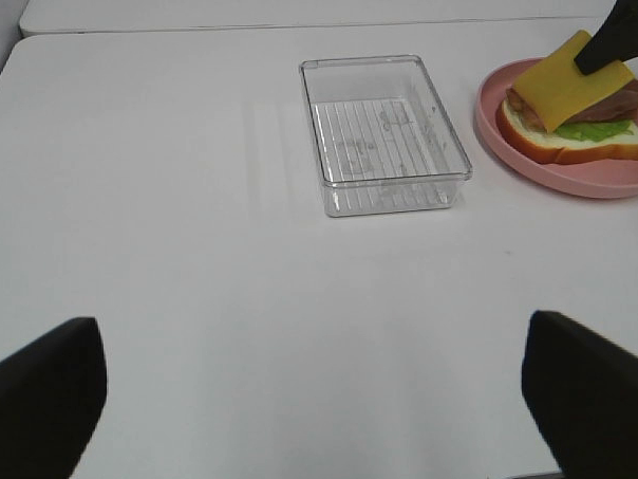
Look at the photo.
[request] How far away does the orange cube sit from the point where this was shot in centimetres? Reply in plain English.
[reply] There isn't an orange cube in this view.
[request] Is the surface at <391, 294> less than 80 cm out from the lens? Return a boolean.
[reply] True
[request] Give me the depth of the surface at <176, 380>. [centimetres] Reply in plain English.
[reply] That's 37.8 cm.
